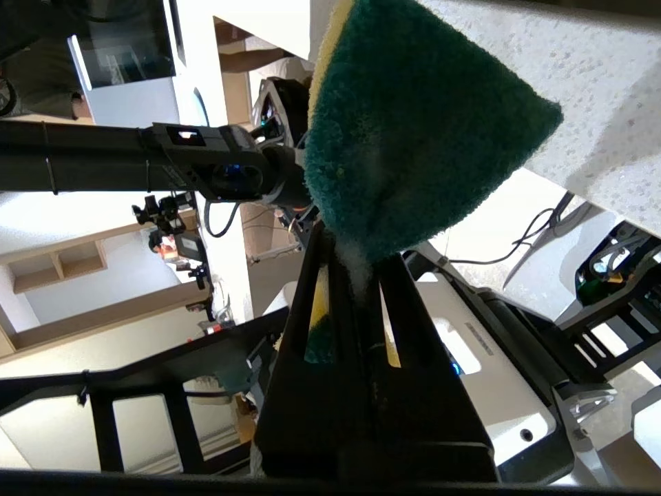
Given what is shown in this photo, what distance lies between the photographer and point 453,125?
3.69 inches

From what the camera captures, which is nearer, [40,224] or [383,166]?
[383,166]

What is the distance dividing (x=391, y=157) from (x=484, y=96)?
2.2 cm

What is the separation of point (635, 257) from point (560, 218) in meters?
0.165

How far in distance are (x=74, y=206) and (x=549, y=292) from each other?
304.6 centimetres

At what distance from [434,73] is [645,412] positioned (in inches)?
46.04

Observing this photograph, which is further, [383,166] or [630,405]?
[630,405]

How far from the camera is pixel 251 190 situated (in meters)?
0.573

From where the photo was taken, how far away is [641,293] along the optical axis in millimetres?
890

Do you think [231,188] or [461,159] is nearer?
[461,159]

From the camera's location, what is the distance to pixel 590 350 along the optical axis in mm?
853

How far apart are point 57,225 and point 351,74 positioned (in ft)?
11.510

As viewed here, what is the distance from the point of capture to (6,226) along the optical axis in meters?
2.877

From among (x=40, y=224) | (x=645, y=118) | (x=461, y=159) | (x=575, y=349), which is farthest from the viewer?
(x=40, y=224)

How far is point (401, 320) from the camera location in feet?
0.320

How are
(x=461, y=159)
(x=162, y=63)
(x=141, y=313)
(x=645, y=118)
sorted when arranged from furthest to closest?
(x=141, y=313), (x=162, y=63), (x=645, y=118), (x=461, y=159)

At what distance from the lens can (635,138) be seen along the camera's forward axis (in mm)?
253

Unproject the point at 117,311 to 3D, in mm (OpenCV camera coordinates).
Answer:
(-1836, 546, 3755)

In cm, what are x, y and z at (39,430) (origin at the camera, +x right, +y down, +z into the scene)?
(-250.9, 157.6, 370.8)

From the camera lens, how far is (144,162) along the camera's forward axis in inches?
19.06

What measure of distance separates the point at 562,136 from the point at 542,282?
90.9cm

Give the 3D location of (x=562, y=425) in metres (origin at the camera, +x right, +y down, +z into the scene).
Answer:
(0.213, 0.163, 0.421)

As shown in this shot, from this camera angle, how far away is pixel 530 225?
1124 millimetres
